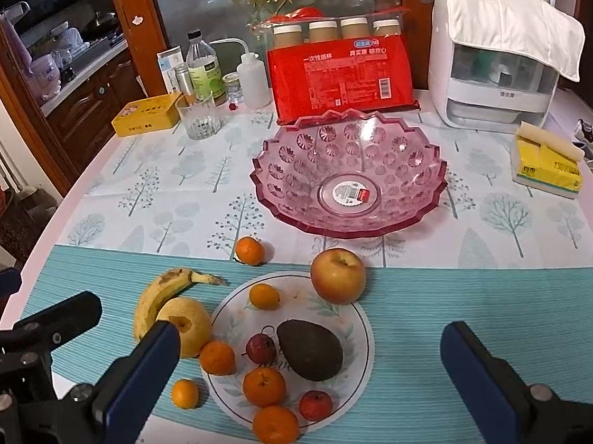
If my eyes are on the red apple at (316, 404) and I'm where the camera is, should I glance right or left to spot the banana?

left

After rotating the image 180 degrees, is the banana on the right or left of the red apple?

right

